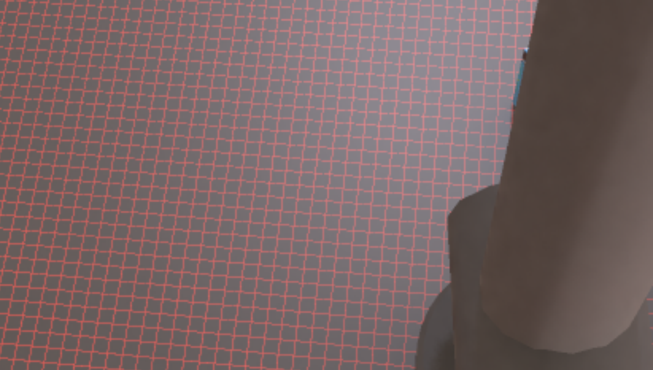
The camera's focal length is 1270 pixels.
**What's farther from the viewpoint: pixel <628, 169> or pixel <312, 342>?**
Pixel <312, 342>

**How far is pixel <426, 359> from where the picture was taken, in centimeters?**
80.5 cm

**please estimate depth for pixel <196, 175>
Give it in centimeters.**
90.4 cm

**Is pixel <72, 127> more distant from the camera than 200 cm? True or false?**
False

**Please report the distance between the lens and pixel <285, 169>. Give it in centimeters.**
90.4 cm

